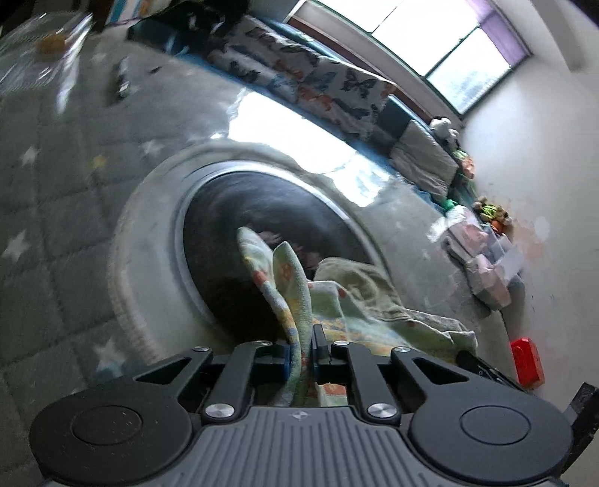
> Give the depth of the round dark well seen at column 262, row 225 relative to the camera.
That's 0.271 m.
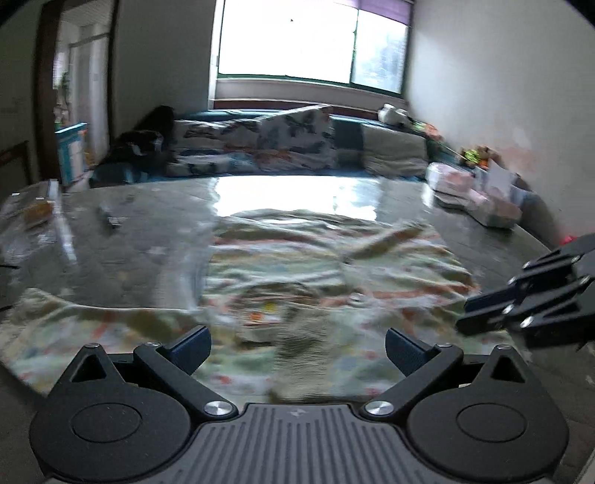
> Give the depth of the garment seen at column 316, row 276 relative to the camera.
That's 0.308 m.
